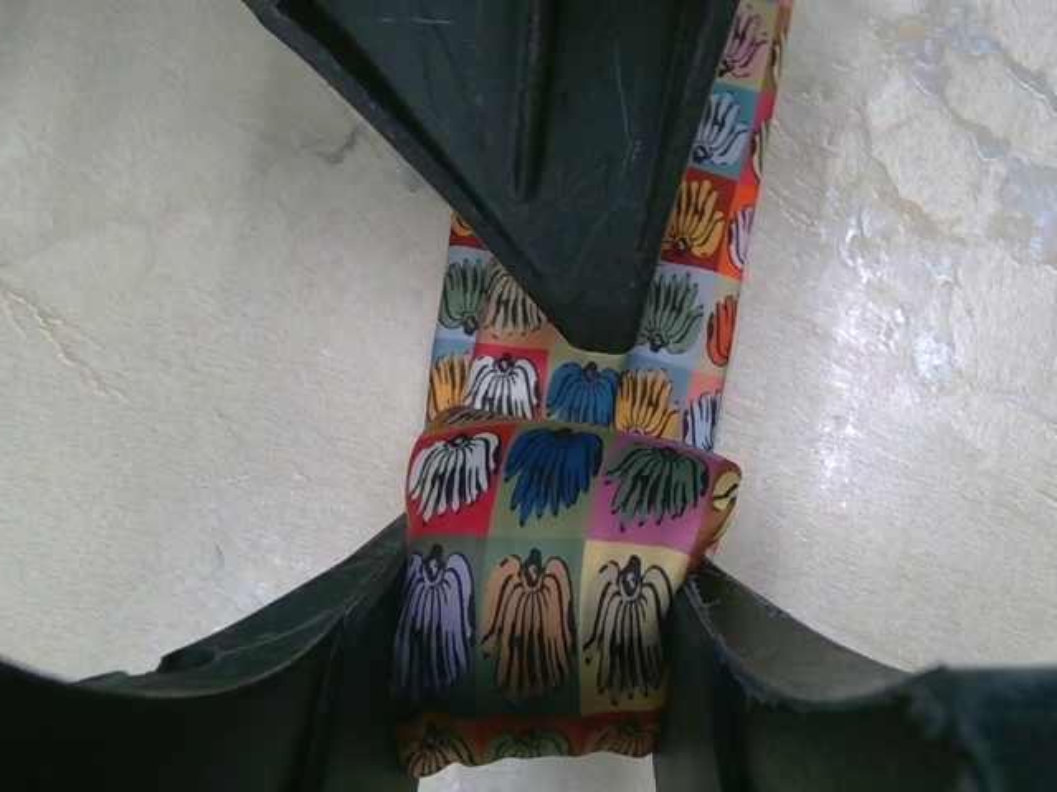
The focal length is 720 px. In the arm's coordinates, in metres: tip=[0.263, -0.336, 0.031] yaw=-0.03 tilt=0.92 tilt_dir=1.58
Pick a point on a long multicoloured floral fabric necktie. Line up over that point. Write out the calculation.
Long multicoloured floral fabric necktie: at (570, 485)
Where the gripper would land: (541, 516)
Offset right in the picture ≈ 0.007 m
Offset up in the picture ≈ 0.007 m
Picture right, in the arm's axes = (cos(yaw), sin(yaw)) = (cos(-0.03), sin(-0.03)) = (1.000, -0.030)
Picture up, in the arm's axes = (-sin(yaw), cos(yaw)) = (0.030, 1.000)
Move = offset right × picture right + offset up × picture up = 0.007 × (1.000, -0.030) + 0.007 × (0.030, 1.000) = (0.007, 0.007) m
New position = tip + move = (0.263, -0.336) + (0.007, 0.007) = (0.270, -0.329) m
Length of the move = √(0.007² + 0.007²) = 0.010 m
Lined up already (within 0.02 m)? 0.010 < 0.02, so yes
